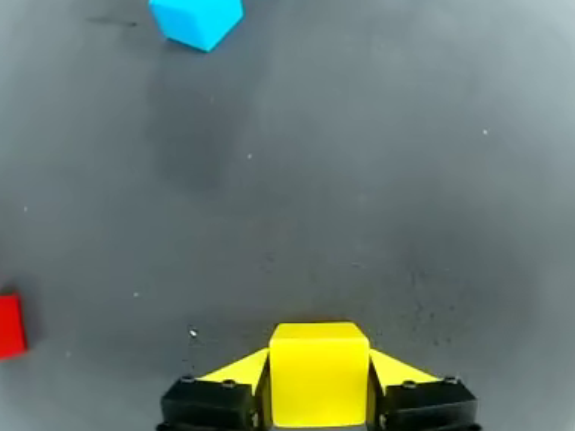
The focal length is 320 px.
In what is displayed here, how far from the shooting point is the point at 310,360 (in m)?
0.087

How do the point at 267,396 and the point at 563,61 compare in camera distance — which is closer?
the point at 267,396

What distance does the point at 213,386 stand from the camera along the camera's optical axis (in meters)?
0.071

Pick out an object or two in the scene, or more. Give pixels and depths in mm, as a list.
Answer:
- yellow cube [319, 386]: 85 mm

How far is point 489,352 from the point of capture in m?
0.114

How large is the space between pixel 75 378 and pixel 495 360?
201 millimetres

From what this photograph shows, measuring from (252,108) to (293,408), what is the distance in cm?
11.8

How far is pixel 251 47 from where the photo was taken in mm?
139

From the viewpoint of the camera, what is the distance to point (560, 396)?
106 millimetres

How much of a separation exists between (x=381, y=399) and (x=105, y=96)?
175 millimetres

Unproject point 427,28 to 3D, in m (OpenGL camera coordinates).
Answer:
(0.073, 0.104, -0.141)

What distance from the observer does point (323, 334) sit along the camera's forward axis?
0.096m

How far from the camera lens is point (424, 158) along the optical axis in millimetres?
128

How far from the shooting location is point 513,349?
0.113 metres

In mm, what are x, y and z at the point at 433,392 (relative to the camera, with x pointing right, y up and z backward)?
(35, -44, -64)

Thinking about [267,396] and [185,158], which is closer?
[267,396]

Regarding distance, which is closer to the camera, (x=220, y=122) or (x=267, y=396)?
(x=267, y=396)

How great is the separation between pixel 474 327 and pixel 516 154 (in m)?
0.089
